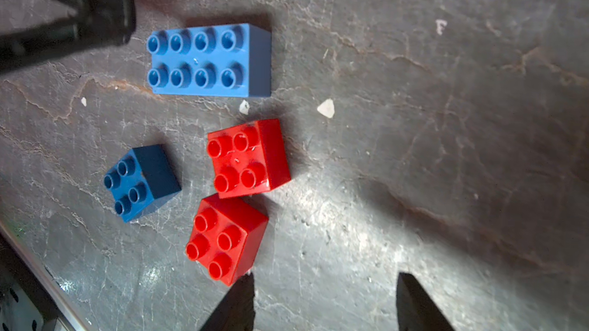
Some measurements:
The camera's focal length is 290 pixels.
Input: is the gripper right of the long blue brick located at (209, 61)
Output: Yes
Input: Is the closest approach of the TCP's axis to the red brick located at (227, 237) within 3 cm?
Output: No
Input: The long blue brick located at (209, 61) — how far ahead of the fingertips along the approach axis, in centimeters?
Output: 8.0
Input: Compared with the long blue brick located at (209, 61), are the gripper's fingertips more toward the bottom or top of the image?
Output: Bottom
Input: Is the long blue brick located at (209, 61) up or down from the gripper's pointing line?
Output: up
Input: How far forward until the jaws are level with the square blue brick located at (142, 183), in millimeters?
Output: 75
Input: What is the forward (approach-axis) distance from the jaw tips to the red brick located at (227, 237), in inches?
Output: 1.6
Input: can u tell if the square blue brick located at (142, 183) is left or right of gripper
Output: left
